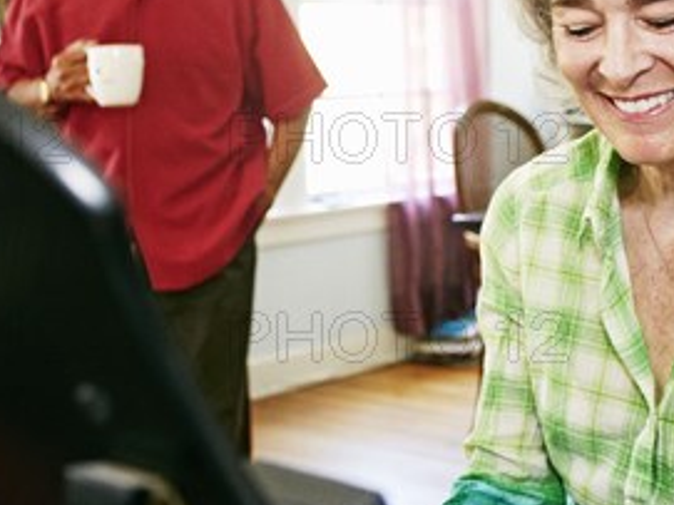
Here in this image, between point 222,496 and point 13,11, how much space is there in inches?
93.8

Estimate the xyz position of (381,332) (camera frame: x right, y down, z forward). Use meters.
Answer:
(0.17, 0.30, 5.03)

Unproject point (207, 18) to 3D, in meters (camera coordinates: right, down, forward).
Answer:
(-0.24, -0.44, 2.54)

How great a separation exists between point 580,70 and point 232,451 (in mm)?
883

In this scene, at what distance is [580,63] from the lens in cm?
114

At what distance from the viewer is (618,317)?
1135 millimetres

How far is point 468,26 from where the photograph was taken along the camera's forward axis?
5089 millimetres

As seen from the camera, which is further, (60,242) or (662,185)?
(662,185)

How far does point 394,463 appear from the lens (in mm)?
3801

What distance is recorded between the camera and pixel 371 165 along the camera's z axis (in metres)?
4.97

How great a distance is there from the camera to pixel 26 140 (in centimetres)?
29

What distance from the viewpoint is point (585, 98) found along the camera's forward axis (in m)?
1.15

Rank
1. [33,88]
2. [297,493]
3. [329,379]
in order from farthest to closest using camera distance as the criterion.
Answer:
[329,379] → [33,88] → [297,493]

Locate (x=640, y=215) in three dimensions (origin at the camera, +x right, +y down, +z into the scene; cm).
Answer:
(28, -3, 122)

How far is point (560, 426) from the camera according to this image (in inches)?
45.3

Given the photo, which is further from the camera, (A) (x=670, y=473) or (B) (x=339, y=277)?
(B) (x=339, y=277)

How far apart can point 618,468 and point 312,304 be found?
12.1ft

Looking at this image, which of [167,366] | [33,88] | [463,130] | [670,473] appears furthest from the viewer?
[463,130]

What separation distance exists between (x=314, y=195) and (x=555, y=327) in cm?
373

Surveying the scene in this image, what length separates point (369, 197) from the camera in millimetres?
4974

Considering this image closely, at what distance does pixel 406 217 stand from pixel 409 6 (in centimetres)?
78

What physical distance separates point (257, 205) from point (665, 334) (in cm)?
159

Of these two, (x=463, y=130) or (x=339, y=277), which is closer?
(x=463, y=130)
